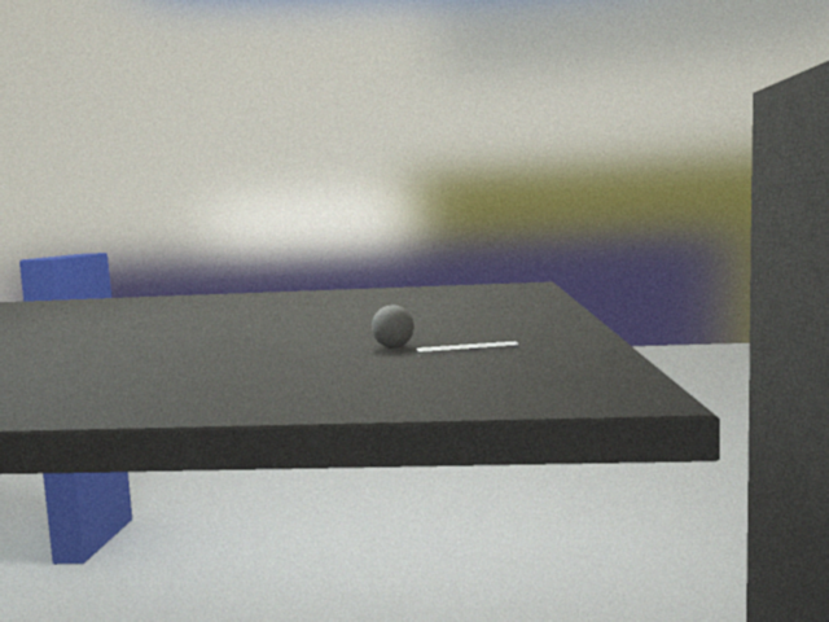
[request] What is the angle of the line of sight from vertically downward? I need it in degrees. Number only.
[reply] 83
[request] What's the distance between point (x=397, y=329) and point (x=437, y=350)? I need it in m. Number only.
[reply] 0.05
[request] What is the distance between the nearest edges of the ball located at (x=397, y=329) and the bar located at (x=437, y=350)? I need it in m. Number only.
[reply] 0.02
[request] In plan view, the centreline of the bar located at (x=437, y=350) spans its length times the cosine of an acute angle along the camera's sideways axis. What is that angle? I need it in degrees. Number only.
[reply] 9
